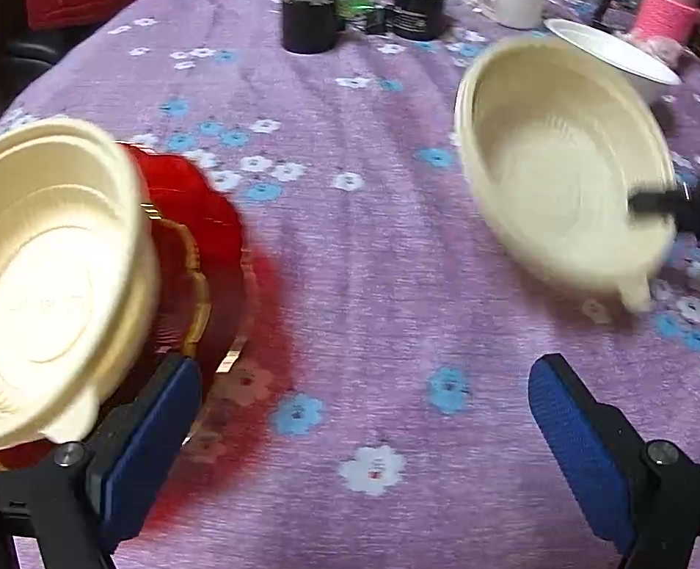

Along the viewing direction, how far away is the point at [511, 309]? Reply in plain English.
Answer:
It's 236mm away.
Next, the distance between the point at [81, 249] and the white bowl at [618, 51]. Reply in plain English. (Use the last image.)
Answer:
Just about 526mm.
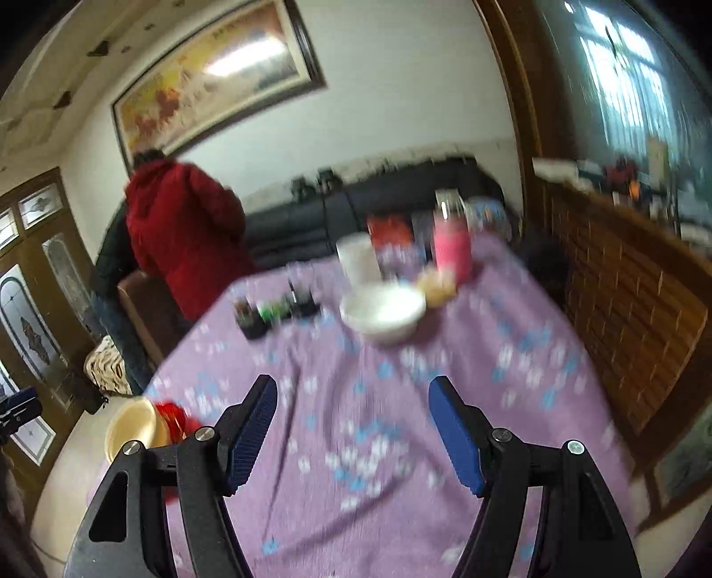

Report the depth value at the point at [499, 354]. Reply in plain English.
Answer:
Looks like 373mm.
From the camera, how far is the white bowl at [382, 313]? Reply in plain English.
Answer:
I'd estimate 525mm.
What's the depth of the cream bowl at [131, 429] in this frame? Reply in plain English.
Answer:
Its depth is about 349mm.
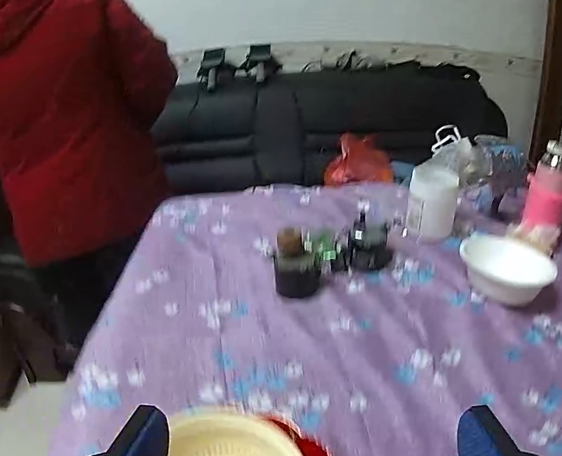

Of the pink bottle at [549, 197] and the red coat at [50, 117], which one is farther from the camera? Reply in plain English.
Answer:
The red coat is the farther one.
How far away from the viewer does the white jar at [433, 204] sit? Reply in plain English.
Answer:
677mm, roughly.
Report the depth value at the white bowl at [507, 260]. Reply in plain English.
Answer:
I'd say 600mm.
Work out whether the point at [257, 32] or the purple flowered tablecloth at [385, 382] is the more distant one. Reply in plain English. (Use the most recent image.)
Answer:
The point at [257, 32] is further.
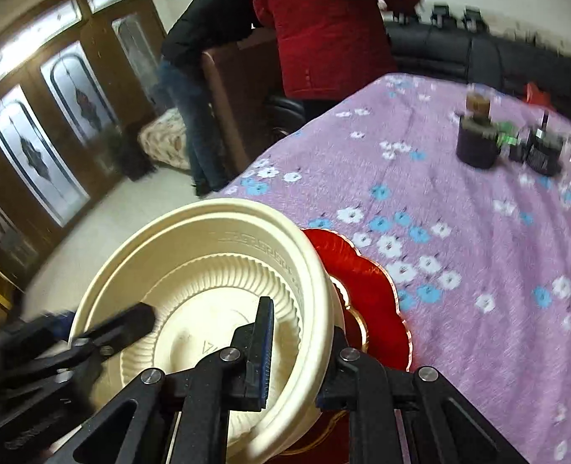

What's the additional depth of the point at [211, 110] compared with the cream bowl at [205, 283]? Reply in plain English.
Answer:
The point at [211, 110] is farther by 1065mm.
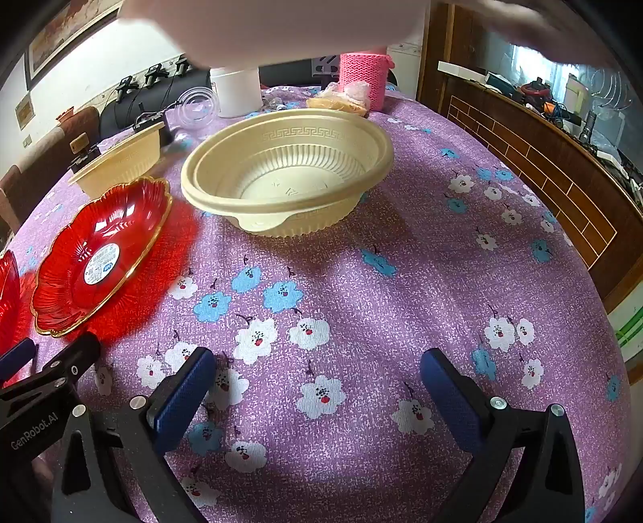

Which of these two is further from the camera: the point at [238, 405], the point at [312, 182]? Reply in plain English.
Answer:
I'd go with the point at [312, 182].
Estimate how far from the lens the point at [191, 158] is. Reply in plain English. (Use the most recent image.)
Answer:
The camera is 146mm from the point at [191, 158].
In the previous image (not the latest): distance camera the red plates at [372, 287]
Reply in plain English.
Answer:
Maybe 161mm.
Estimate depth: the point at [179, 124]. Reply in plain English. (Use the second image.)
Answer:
Roughly 1442mm from the viewpoint.
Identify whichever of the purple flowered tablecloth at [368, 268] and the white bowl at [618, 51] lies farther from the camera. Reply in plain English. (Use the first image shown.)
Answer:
The white bowl is farther.
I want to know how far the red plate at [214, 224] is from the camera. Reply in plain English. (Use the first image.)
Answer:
Roughly 208mm.
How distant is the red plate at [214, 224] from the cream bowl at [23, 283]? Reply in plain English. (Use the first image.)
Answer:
104mm or so.
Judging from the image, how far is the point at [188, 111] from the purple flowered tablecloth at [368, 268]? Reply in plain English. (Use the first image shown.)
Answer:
205mm
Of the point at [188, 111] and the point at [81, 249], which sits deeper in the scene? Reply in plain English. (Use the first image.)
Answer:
The point at [188, 111] is farther.
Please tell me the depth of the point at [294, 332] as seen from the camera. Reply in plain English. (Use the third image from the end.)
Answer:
Somewhere near 529mm.
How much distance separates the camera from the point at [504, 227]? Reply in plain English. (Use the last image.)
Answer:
Its depth is about 164mm.
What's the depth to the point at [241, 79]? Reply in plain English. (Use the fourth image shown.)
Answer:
Around 1101mm.
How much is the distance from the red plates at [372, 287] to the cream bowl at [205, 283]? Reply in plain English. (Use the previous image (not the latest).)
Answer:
approx 110mm
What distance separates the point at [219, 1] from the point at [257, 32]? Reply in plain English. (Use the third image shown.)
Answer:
About 217mm, straight-line.
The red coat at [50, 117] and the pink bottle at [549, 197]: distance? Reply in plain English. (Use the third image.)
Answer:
Around 968mm.
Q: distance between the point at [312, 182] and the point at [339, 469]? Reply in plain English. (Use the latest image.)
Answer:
About 193mm.
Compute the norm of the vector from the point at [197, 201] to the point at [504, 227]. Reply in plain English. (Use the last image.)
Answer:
Best guess: 231mm.
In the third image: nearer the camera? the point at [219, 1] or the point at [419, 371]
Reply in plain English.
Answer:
The point at [419, 371] is in front.
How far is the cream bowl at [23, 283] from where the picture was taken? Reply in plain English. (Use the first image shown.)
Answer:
The cream bowl at [23, 283] sits about 179mm away.
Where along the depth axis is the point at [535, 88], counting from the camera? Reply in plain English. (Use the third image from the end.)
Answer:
Looks like 1791mm.
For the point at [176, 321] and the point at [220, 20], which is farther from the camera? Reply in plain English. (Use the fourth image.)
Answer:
The point at [220, 20] is the more distant one.
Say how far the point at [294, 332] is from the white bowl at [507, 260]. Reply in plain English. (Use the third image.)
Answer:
Close to 353mm.
